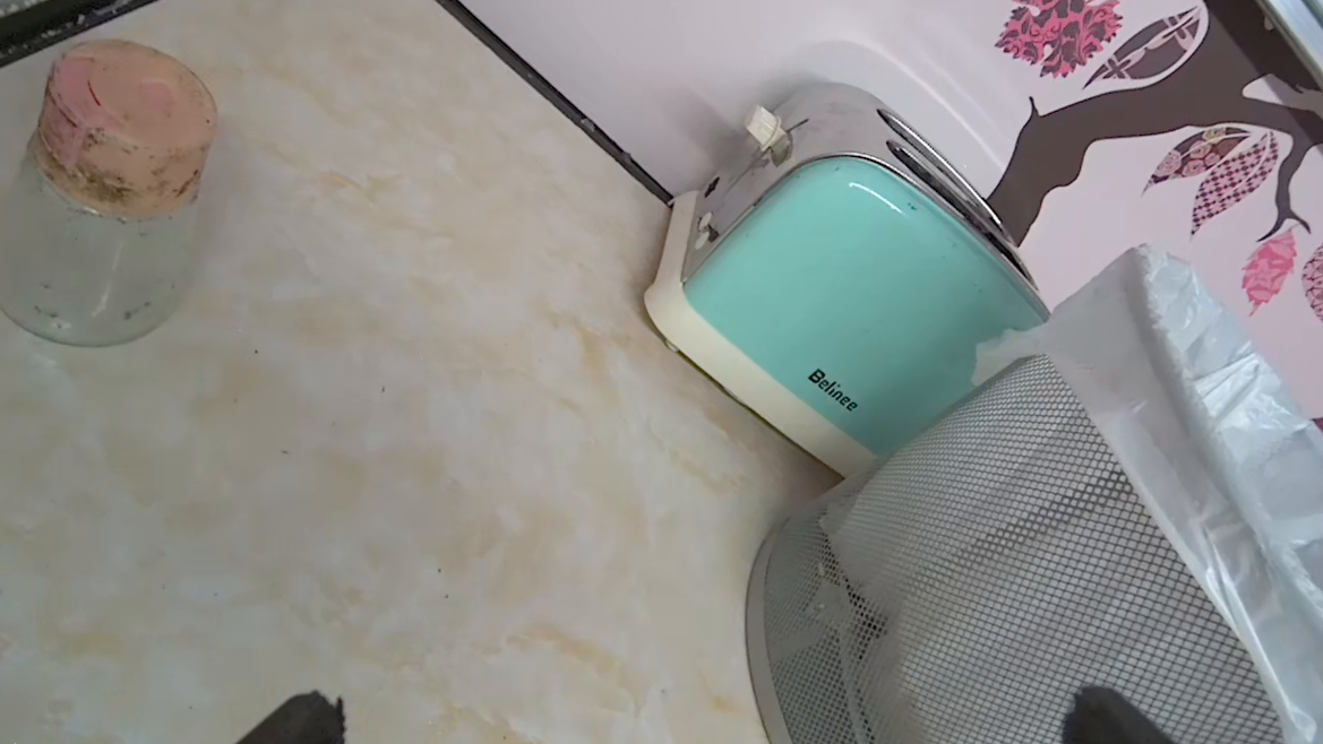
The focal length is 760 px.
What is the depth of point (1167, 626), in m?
0.292
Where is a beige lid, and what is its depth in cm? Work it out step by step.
Location: (132, 117)
Edges: (104, 211), (146, 47)
Apparent size = √((146 − 104)² + (211 − 47)²) = 169 px
Physical size ≈ 5.5 cm
Distance from the camera = focal length × physical size / apparent size = 760 × 5.5 / 169 = 24.7 cm
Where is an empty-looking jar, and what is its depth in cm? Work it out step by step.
Location: (94, 239)
Edges: (62, 341), (158, 52)
Apparent size = √((158 − 62)² + (341 − 52)²) = 305 px
Physical size ≈ 11.8 cm
Distance from the camera = focal length × physical size / apparent size = 760 × 11.8 / 305 = 29.4 cm
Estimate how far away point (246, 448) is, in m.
0.326
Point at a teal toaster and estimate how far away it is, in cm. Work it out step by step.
Location: (841, 271)
Edges: (727, 389), (948, 168)
Apparent size = √((948 − 727)² + (389 − 168)²) = 313 px
Physical size ≈ 21.1 cm
Distance from the camera = focal length × physical size / apparent size = 760 × 21.1 / 313 = 51.2 cm
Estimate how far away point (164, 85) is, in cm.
26.2
